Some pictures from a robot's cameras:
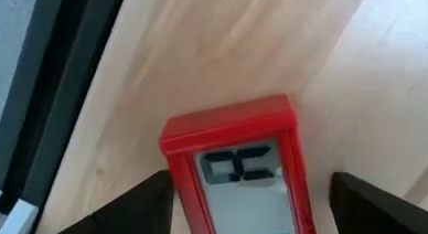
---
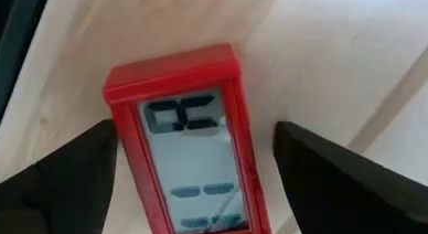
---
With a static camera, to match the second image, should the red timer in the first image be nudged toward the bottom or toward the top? toward the top
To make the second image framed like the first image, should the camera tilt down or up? up
